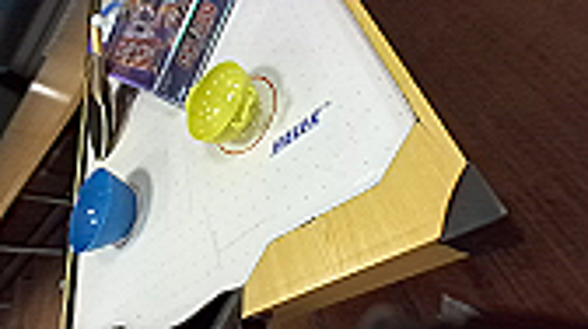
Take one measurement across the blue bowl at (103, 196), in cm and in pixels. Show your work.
Real size ≈ 14.4 cm
Edge pixels: (103, 169), (103, 246)
Size in pixels = 246 − 169 = 77 px
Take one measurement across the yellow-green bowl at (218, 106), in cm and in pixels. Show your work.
Real size ≈ 11.1 cm
Edge pixels: (192, 133), (246, 78)
Size in pixels = √((246 − 192)² + (133 − 78)²) = 77 px
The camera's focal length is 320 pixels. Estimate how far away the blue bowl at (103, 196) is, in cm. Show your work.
Depth = focal length × real size / size in pixels = 320 × 14.4 / 77 = 59.8 cm
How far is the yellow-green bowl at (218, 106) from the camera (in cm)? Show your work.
Depth = focal length × real size / size in pixels = 320 × 11.1 / 77 = 46.1 cm
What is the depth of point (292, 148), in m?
0.378
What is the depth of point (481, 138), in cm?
94.8
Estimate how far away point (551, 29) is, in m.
0.896
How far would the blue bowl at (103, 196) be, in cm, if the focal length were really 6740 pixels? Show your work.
Depth = focal length × real size / size in pixels = 6740 × 14.4 / 77 = 1260.5 cm
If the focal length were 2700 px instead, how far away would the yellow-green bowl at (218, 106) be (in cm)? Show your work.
Depth = focal length × real size / size in pixels = 2700 × 11.1 / 77 = 389.2 cm
